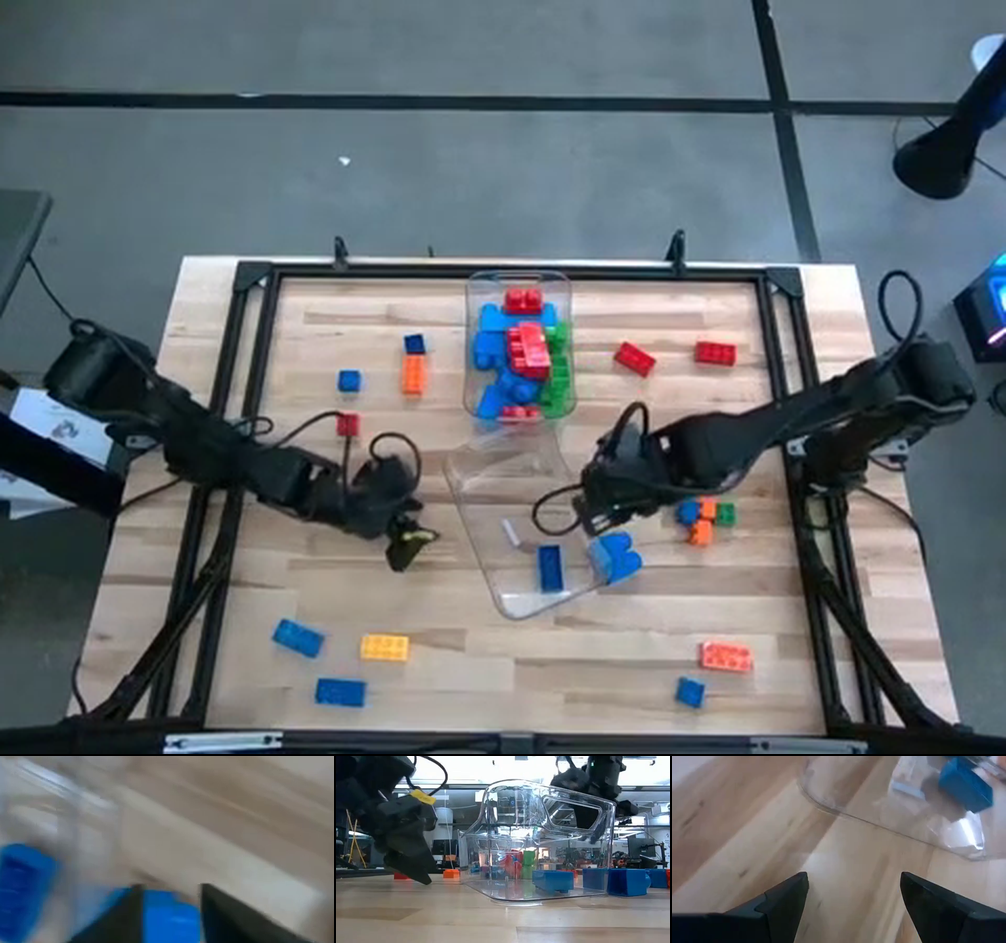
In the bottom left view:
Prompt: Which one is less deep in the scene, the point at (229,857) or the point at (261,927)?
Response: The point at (261,927)

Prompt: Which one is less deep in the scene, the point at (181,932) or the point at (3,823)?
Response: The point at (181,932)

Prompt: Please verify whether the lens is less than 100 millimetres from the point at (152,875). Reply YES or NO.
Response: NO

